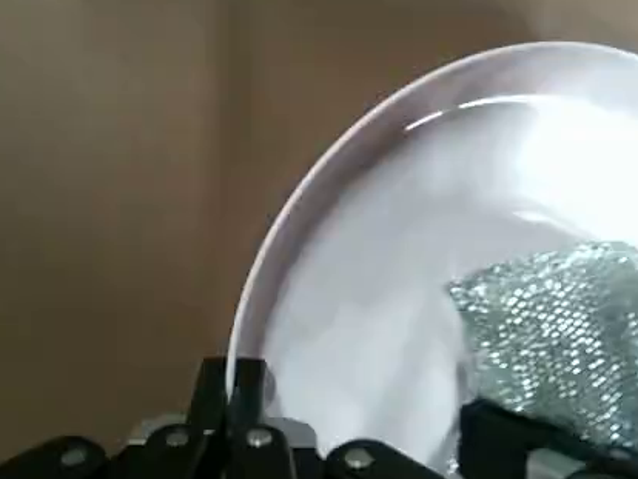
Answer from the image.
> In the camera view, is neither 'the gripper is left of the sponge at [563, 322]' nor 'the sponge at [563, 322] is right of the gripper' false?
yes
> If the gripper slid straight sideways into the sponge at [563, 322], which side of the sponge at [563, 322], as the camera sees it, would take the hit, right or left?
left
